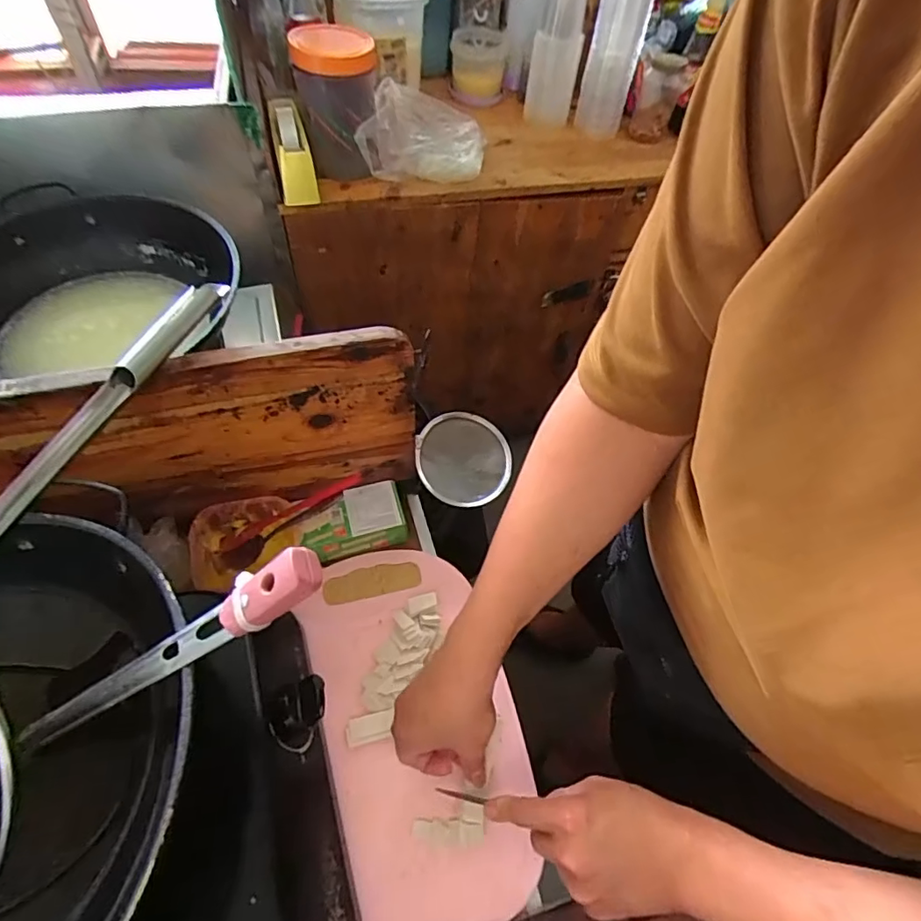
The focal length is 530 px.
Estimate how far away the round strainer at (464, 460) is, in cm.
61.6
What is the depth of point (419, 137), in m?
0.85
